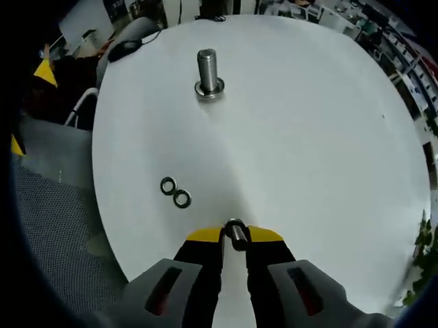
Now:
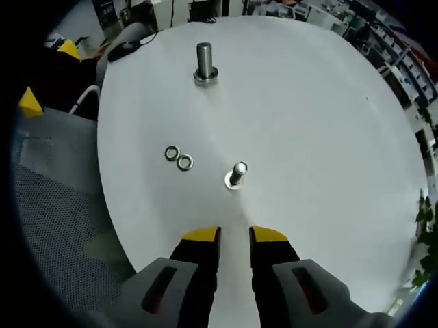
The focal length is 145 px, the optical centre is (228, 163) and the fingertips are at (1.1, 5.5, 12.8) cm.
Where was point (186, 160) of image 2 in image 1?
[183, 196]
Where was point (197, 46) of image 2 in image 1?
[198, 55]
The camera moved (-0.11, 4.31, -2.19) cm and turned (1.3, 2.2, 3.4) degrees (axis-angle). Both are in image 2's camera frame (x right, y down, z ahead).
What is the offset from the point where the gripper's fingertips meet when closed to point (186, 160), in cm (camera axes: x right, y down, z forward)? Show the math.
In image 1: (183, 196)
Lens distortion: small
Corrected for the turn = (183, 196) rotated by (-1.3, -2.2, -3.4) degrees = (179, 203)
Shift in y = 203 - 160 = 43 px
Pixels from centre = 203 - 163 = 40 px
Depth = (focal length * move down - pixels from centre * move ahead) / shift = (145 * 4.31 - 40 * (-2.19)) / 43 = (624.95 - (-87.6)) / 43 = 712.55 / 43 = 16.6 cm
Right of the camera ≈ -5.0 cm
Down from the camera ≈ -0.3 cm
From the fingertips = (right, down, depth) - fingertips = (-5.0, -0.3, 16.6) - (1.1, 5.5, 12.8) = (-6.1, -5.8, 3.8) cm
Between the fingers? no
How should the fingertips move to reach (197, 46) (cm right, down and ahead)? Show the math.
In image 1: (198, 55)
Lens distortion: too large to triangulate
Depth ≈ 13.3 cm
Right of the camera ≈ -3.9 cm
Down from the camera ≈ -14.5 cm
From the fingertips = (right, down, depth) - fingertips = (-3.9, -14.5, 13.3) - (1.1, 5.5, 12.8) = (-5.0, -20.0, 0.5) cm
Between the fingers? no
